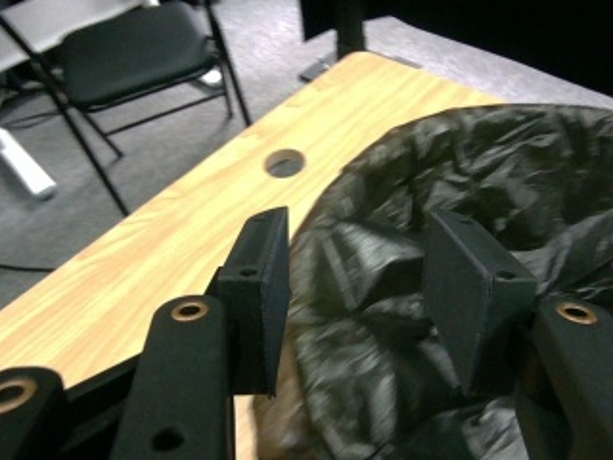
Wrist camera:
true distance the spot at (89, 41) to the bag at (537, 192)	124.3 centimetres
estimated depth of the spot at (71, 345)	38.3 centimetres
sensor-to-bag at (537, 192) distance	22.2 centimetres
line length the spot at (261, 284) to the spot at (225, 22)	226.7 centimetres
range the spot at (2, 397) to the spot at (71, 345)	37.9 centimetres
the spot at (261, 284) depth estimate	7.5 centimetres
